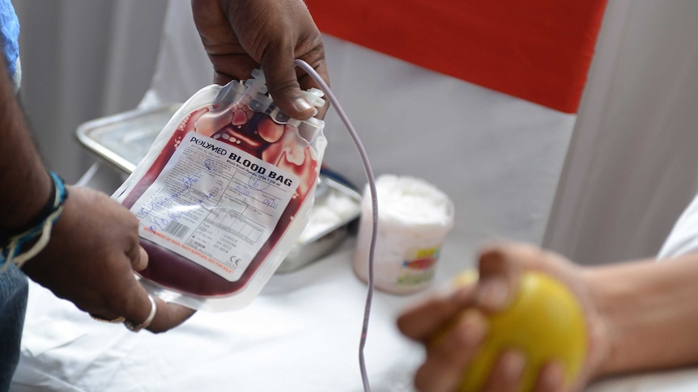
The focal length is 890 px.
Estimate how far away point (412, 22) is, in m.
0.863
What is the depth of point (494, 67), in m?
0.849
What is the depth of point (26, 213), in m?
0.505
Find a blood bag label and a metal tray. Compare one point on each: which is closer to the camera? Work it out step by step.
Blood bag label: pixel (214, 204), depth: about 60.7 cm
Metal tray: pixel (142, 135), depth: about 93.0 cm
Comparison: 60.7 < 93.0
Answer: blood bag label
